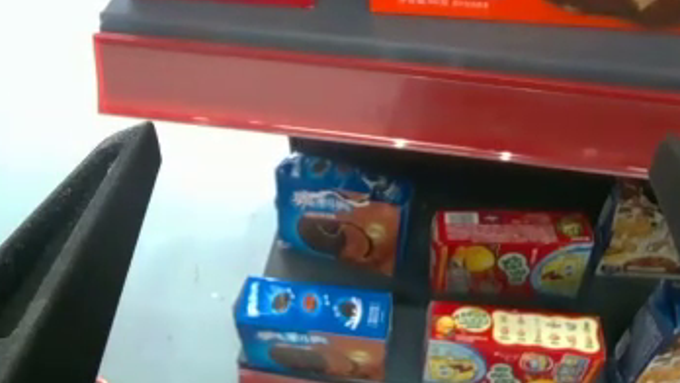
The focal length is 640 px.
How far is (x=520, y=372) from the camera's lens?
57.5cm

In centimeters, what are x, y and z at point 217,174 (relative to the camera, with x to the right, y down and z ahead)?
(-29.5, -4.1, 156.3)

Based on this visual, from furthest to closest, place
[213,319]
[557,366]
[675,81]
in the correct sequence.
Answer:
[213,319] > [557,366] > [675,81]

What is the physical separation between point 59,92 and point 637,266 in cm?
163.5

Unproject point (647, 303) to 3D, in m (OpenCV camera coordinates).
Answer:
(0.256, 0.093, 0.525)

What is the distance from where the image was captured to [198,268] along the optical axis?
1.40 m

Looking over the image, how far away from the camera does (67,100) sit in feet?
5.89

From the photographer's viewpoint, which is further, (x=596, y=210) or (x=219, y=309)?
(x=219, y=309)

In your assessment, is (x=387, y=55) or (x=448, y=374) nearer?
(x=387, y=55)

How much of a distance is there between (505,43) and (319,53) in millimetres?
86

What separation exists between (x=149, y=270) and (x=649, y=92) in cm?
126.9

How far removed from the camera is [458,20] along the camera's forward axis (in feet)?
1.00

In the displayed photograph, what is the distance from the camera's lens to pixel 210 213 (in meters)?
1.49

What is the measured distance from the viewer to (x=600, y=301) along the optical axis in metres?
0.67

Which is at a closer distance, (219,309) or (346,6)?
(346,6)

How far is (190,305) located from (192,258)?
0.12 metres

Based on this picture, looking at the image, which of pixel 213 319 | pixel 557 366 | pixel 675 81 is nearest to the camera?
pixel 675 81

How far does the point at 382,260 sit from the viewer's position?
2.242ft

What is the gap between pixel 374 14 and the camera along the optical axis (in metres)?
0.31

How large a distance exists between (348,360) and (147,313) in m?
0.85

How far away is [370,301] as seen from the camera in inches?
22.59

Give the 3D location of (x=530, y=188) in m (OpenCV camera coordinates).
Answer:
(0.207, -0.003, 0.687)

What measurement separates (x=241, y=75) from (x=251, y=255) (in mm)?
1136
